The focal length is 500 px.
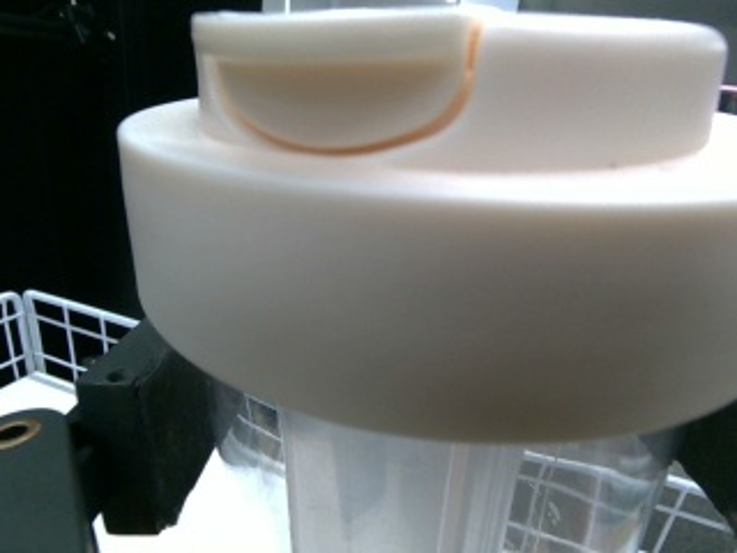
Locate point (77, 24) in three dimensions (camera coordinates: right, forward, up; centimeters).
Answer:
(-64.5, 112.8, 56.0)

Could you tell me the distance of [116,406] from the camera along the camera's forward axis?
0.226ft

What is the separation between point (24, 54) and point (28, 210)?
0.326 metres

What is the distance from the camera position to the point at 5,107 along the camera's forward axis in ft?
3.380

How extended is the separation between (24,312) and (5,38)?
3.297 ft

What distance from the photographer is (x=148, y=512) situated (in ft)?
0.243

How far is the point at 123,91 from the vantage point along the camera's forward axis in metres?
1.140

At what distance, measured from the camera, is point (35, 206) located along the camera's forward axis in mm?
1147

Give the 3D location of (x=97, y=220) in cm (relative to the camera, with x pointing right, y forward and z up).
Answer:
(-68.4, 129.1, 14.3)

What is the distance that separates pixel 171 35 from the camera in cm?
118.5

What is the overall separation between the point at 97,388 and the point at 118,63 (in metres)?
1.270

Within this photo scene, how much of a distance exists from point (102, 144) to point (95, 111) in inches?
2.89

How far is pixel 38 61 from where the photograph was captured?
107.5cm

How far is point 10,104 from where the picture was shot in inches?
40.93

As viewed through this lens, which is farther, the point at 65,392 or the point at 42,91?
the point at 42,91
